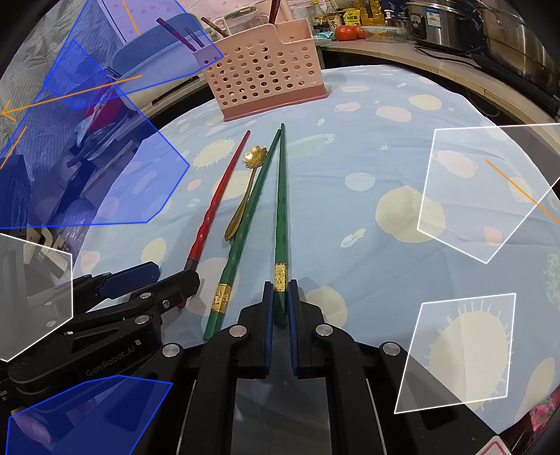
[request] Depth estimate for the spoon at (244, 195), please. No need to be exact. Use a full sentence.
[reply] The distance from the camera to the spoon at (244, 195) is 195 millimeters.
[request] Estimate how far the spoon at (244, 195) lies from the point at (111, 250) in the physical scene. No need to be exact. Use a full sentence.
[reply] The spoon at (244, 195) lies at a distance from the point at (111, 250) of about 199 millimeters.
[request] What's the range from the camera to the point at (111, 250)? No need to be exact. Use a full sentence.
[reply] In this image, the depth of the point at (111, 250) is roughly 220 millimeters.
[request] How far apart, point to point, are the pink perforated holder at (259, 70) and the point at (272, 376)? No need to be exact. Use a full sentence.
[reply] The estimated distance from the point at (272, 376) to the pink perforated holder at (259, 70) is 370 millimeters.
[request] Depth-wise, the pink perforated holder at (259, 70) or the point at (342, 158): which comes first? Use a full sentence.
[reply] Looking at the pink perforated holder at (259, 70) and the point at (342, 158), the camera sits closer to the point at (342, 158).
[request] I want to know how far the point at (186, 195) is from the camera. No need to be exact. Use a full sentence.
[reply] The camera is separated from the point at (186, 195) by 230 millimeters.
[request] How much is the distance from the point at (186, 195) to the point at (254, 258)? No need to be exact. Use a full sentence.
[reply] The point at (254, 258) lies at a distance from the point at (186, 195) of about 135 millimeters.
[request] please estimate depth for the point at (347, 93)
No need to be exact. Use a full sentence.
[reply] The distance between the camera and the point at (347, 93) comes out to 286 millimeters.
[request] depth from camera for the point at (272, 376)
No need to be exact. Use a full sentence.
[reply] Looking through the camera, the point at (272, 376) is about 101 millimeters away.
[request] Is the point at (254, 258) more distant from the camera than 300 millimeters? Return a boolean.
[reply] false
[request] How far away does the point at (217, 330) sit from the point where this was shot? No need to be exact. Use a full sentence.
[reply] The distance between the lens and the point at (217, 330) is 125 millimeters.
